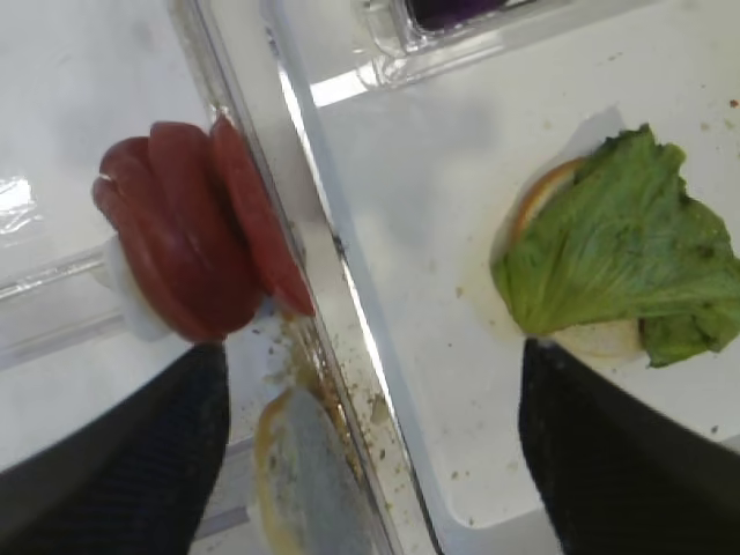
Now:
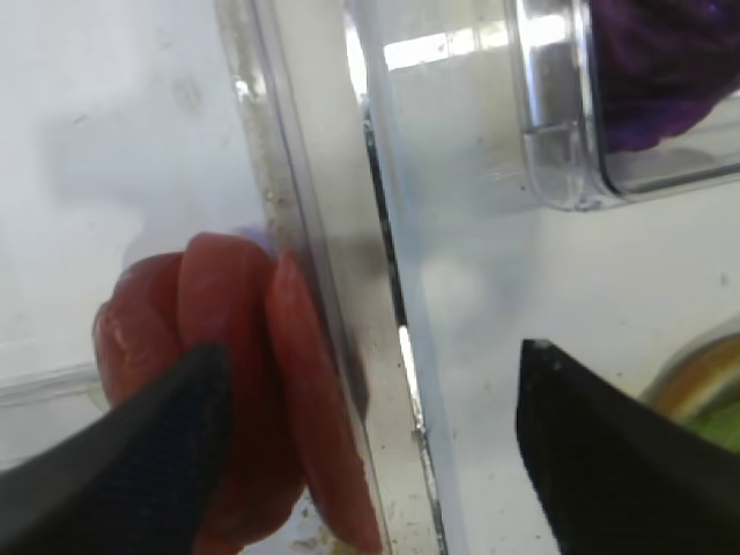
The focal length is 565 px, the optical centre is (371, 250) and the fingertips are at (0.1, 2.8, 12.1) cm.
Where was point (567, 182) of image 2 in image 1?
[398, 32]
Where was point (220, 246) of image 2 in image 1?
[173, 129]
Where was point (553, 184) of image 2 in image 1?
[389, 33]
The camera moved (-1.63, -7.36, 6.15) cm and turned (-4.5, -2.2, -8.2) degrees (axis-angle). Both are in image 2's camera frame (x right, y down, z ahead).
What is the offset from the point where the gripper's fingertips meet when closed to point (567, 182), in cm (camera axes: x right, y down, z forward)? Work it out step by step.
In image 1: (398, 32)
Lens distortion: small
With the camera's turn undone = (398, 32) rotated by (4.5, 2.2, 8.2) degrees = (456, -13)
Shift in y = -13 − 182 = -195 px
Pixels from centre = -13 − 250 = -263 px
Depth = (focal length × move down − pixels from centre × move ahead) / shift = (565 × (-7.36) − (-263) × 6.15) / (-195) = (-4158.4 − (-1617.45)) / (-195) = -2540.95 / (-195) = 13.0 cm
Right of the camera = (x − centre x) × depth / focal length = (567 − 371) × 13.0 / 565 = 4.5 cm
Down from the camera = (y − centre y) × depth / focal length = (182 − 250) × 13.0 / 565 = -1.6 cm
Offset = (right, down, depth) − fingertips = (4.5, -1.6, 13.0) − (0.1, 2.8, 12.1) = (4.4, -4.4, 0.9) cm
Between the fingers? no
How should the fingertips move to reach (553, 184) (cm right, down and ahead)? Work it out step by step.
In image 1: (389, 33)
Lens distortion: small
With the camera's turn undone = (389, 33) rotated by (4.5, 2.2, 8.2) degrees = (447, -14)
Shift in y = -14 − 184 = -198 px
Pixels from centre = -14 − 250 = -264 px
Depth = (focal length × move down − pixels from centre × move ahead) / shift = (565 × (-7.36) − (-264) × 6.15) / (-198) = (-4158.4 − (-1623.6)) / (-198) = -2534.8 / (-198) = 12.8 cm
Right of the camera = (x − centre x) × depth / focal length = (553 − 371) × 12.8 / 565 = 4.1 cm
Down from the camera = (y − centre y) × depth / focal length = (184 − 250) × 12.8 / 565 = -1.5 cm
Offset = (right, down, depth) − fingertips = (4.1, -1.5, 12.8) − (0.1, 2.8, 12.1) = (4.0, -4.3, 0.7) cm
Between the fingers? no
